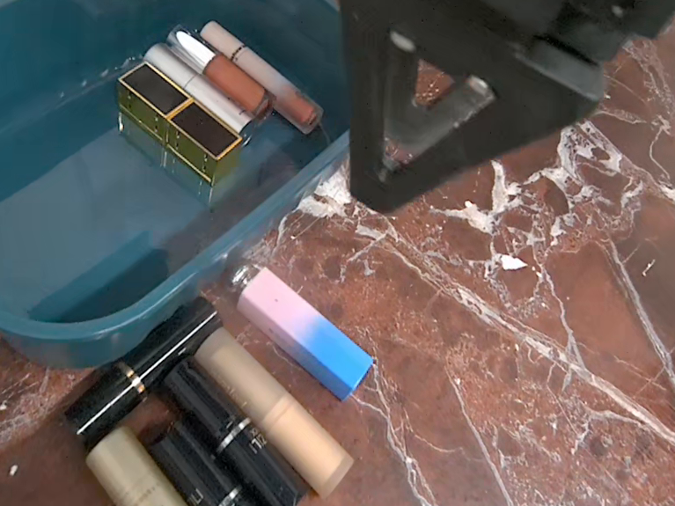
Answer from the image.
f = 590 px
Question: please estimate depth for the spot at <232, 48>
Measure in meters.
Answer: 0.366 meters

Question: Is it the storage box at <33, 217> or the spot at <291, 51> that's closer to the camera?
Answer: The storage box at <33, 217>

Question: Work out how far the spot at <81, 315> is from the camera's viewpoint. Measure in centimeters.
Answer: 27.5 centimeters

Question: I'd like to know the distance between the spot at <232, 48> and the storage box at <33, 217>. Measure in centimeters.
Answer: 15.6 centimeters

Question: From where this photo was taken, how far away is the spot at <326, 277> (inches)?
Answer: 13.0 inches

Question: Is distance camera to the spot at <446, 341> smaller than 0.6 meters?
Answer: Yes

